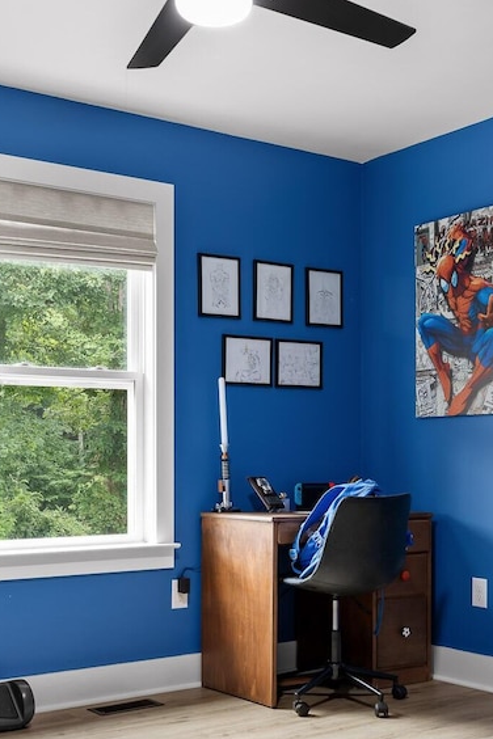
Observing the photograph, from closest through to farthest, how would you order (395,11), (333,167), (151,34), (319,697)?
(151,34), (395,11), (319,697), (333,167)

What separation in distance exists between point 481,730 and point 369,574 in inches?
27.8

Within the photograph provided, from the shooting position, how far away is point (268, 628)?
4.03 m

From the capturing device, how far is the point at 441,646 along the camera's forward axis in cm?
458

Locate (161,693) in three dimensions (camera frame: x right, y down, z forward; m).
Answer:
(-0.37, 1.41, 4.28)

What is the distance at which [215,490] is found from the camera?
461cm

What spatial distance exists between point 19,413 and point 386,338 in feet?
6.23

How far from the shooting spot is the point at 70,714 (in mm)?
3934

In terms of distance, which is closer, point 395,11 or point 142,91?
point 395,11

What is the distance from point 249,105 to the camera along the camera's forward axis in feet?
14.3

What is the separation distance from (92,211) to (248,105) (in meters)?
0.81

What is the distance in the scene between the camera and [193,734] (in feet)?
11.9

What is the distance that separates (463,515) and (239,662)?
1.22 m

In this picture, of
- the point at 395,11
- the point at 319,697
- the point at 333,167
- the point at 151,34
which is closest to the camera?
the point at 151,34

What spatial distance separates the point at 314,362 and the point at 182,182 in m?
1.09

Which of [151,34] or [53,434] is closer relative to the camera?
[151,34]

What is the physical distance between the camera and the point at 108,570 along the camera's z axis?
4218 mm

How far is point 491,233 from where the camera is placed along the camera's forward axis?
4484mm

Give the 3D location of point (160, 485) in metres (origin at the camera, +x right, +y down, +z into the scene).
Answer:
(-0.38, 0.51, 4.40)

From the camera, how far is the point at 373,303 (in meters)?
5.15

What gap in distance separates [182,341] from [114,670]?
148 cm

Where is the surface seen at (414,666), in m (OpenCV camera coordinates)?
(0.76, 1.34, 4.47)

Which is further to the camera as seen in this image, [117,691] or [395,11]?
[117,691]
